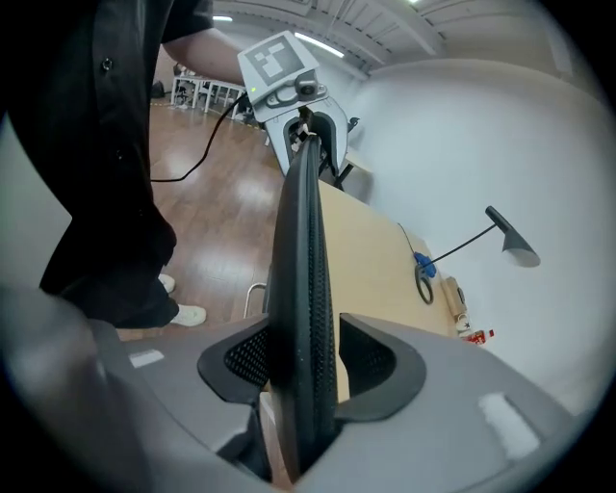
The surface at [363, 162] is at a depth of one hundred sixty centimetres.
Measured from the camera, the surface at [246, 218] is one hundred twenty-six centimetres away.
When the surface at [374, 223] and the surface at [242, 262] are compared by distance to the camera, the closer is the surface at [374, 223].
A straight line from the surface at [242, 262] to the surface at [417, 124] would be two hundred thirty-six centimetres long.
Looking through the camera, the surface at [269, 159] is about two hundred five centimetres away.
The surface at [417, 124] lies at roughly one hundred nineteen centimetres from the camera.
